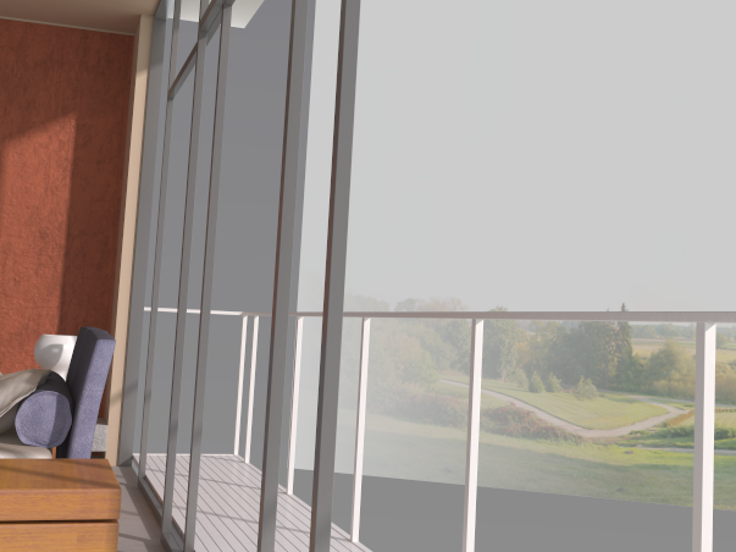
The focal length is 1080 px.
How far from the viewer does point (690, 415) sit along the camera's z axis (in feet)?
73.2

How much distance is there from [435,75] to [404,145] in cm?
180

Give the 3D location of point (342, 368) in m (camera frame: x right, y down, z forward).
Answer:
(-0.58, 2.13, 25.48)

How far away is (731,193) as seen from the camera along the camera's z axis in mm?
22226

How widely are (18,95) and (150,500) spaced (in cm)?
357

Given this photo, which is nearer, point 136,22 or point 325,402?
point 325,402

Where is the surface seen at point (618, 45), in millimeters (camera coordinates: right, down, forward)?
(5526, -5078, 23372)

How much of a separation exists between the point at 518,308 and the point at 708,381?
21.7 metres

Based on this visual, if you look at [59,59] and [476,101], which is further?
[476,101]

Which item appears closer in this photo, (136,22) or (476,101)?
(136,22)

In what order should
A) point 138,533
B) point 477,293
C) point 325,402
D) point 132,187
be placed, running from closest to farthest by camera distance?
point 325,402, point 138,533, point 132,187, point 477,293

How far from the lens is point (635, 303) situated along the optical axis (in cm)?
2290

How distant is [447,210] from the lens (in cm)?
2472

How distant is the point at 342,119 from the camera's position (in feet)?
8.47

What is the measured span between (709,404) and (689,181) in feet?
69.8

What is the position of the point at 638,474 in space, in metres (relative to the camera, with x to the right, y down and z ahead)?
(5.68, 4.15, 22.67)

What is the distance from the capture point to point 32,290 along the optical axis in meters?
8.05

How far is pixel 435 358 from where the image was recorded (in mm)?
24602

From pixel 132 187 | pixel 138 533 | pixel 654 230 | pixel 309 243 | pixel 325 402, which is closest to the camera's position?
pixel 325 402

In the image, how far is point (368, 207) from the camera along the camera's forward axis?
25495mm

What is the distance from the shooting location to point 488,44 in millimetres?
24556

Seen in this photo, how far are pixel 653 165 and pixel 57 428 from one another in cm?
2065

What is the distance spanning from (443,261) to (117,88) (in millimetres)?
16847
